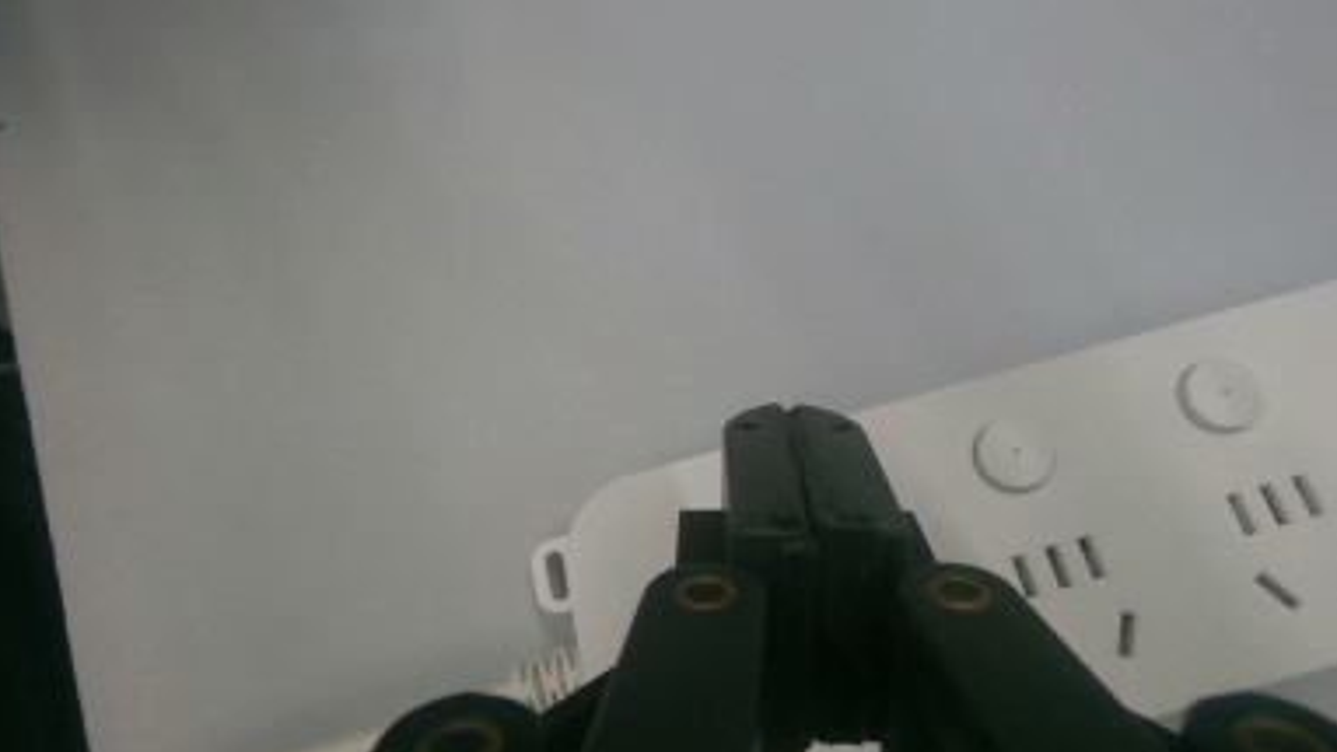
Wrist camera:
### If I'm looking through this camera, how far away is the power strip at 1188,477? In m, please. Round it. Tell me briefly.
Looking through the camera, the power strip at 1188,477 is about 0.14 meters away.

